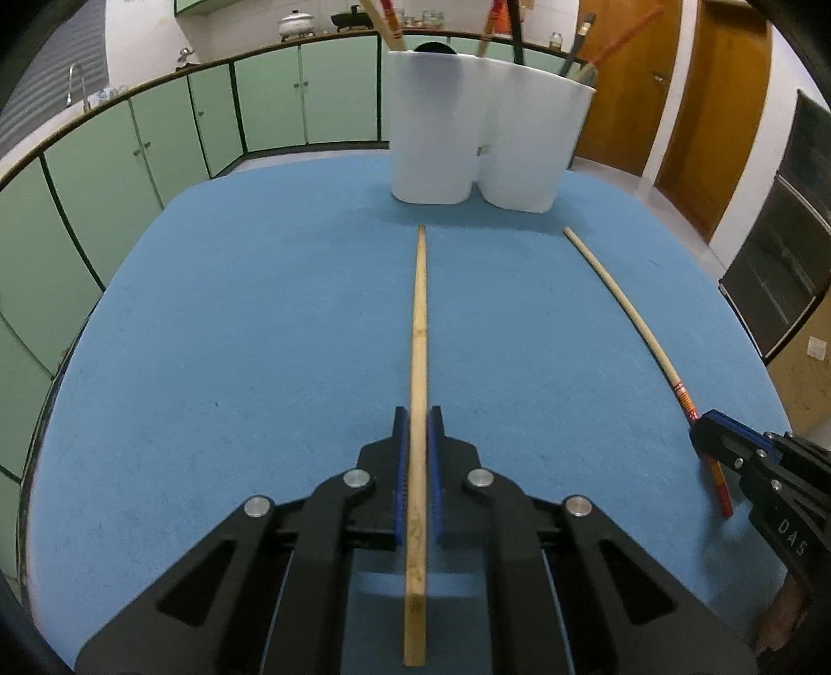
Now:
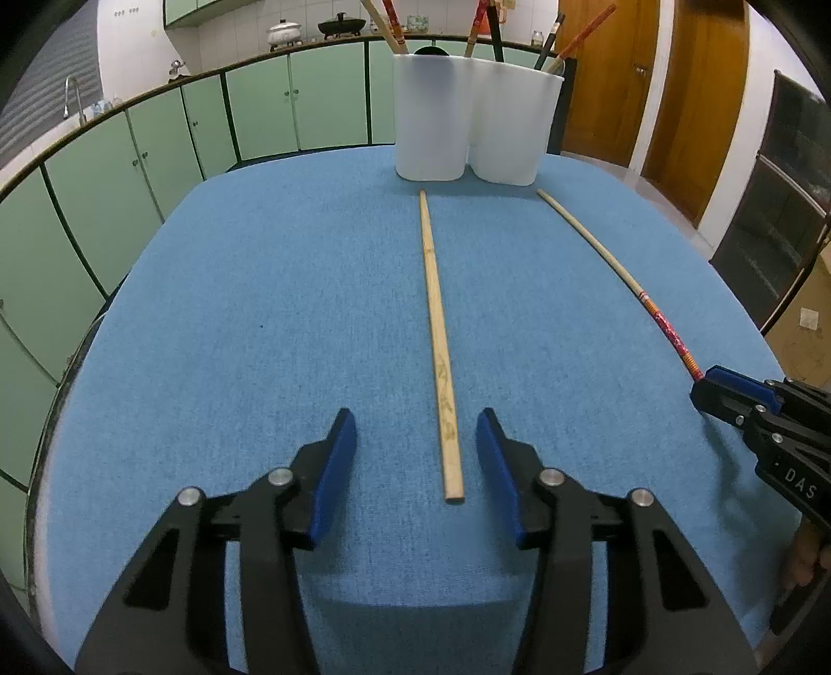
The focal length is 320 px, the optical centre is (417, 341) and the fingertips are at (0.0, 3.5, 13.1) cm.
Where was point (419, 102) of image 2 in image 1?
[418, 107]
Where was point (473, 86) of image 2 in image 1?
[485, 91]
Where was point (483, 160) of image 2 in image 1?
[493, 178]
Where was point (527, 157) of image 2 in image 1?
[545, 177]
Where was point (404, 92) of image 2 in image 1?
[400, 94]
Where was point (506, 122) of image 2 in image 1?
[522, 136]
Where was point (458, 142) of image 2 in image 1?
[465, 155]
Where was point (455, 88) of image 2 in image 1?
[462, 91]
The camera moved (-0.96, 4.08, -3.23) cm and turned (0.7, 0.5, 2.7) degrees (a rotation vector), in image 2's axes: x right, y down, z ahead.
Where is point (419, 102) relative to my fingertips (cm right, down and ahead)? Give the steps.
Same point in image 1: (418, 107)
Lens distortion: too large to triangulate
Estimated depth ≈ 20.8 cm
Right of the camera ≈ 0.2 cm
Down from the camera ≈ -19.6 cm
Offset = (right, down, depth) - fingertips = (0.2, -19.6, 20.8) - (0.0, 3.5, 13.1) = (0.2, -23.1, 7.7) cm
Between the fingers? no
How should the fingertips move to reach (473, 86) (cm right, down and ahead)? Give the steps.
Same point in image 1: (485, 91)
Lens distortion: too large to triangulate
Estimated depth ≈ 19.9 cm
Right of the camera ≈ 4.6 cm
Down from the camera ≈ -21.1 cm
Offset = (right, down, depth) - fingertips = (4.6, -21.1, 19.9) - (0.0, 3.5, 13.1) = (4.6, -24.6, 6.8) cm
Between the fingers? no
